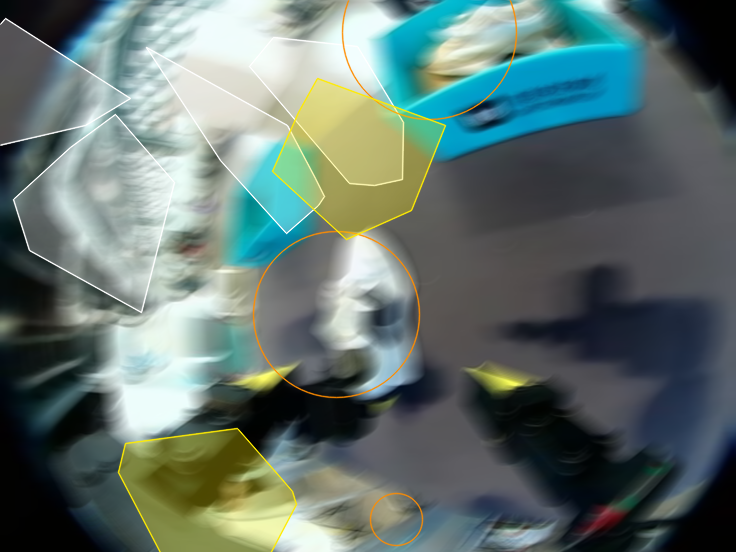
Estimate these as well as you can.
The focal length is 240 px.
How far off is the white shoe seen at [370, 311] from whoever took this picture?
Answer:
35.8 centimeters
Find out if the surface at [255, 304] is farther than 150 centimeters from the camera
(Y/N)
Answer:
N
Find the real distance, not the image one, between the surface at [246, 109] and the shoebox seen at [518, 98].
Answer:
686.0 centimeters
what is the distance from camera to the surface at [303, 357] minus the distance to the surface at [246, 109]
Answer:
-360.0 centimeters
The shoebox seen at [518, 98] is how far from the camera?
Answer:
20.1 centimeters
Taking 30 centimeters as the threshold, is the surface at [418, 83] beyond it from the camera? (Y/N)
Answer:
Y
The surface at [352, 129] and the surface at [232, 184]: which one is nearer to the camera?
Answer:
the surface at [352, 129]
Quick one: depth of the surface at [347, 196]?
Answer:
52.9 centimeters
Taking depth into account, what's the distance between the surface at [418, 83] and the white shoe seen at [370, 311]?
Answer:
45.3 centimeters
